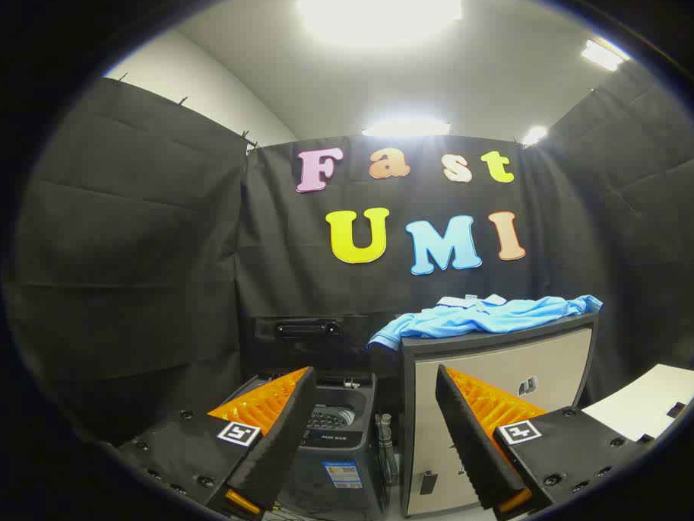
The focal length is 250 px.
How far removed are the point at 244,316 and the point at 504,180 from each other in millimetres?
1613

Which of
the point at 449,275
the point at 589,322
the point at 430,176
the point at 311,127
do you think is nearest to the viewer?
the point at 589,322

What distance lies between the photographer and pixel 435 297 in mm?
1119

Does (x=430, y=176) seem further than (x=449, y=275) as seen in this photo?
Yes

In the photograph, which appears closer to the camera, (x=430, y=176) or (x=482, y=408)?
(x=482, y=408)

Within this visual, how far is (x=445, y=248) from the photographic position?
114.7 centimetres

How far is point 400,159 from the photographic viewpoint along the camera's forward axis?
130.6 centimetres

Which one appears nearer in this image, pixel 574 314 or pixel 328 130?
pixel 574 314

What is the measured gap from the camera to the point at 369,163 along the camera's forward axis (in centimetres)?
132.2

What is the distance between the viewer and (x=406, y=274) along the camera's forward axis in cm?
117.3

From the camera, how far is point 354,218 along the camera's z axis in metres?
1.269

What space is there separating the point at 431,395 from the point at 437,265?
2.942 feet

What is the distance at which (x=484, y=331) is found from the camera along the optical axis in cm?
34.0

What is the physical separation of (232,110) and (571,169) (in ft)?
7.586

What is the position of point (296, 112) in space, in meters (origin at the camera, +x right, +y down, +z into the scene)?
(-0.611, -1.846, 2.215)

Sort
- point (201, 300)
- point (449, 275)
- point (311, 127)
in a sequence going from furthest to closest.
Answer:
point (311, 127) → point (449, 275) → point (201, 300)

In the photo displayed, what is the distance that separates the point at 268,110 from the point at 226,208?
1.663 m

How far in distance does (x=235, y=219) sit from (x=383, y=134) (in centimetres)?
104.8

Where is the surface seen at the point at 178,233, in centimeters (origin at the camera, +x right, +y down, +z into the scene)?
(-71.7, -14.1, 86.7)

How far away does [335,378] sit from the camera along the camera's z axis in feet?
1.974

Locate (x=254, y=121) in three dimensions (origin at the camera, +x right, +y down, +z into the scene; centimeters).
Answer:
(-86.5, -140.1, 175.4)

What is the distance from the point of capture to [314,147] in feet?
4.464

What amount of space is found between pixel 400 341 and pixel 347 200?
1068mm
